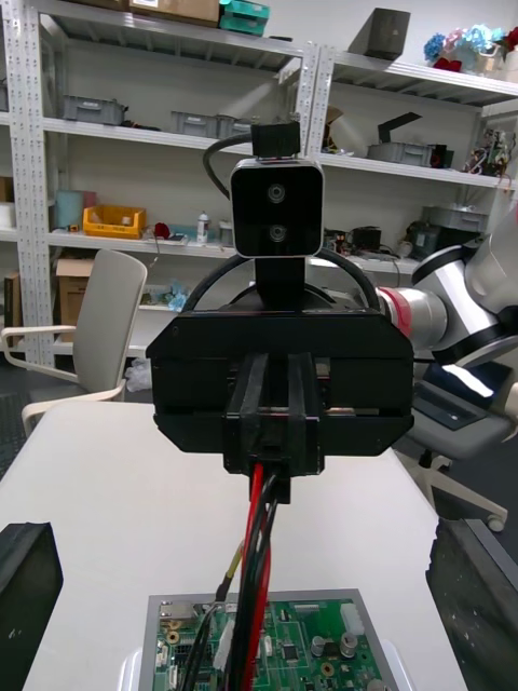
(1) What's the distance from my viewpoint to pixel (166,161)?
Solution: 260 cm.
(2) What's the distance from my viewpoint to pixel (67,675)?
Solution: 43 cm.
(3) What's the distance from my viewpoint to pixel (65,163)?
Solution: 247 cm.
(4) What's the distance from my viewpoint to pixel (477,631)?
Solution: 9 cm.
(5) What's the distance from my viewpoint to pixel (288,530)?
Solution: 65 cm.
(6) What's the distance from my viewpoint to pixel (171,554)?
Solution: 58 cm.
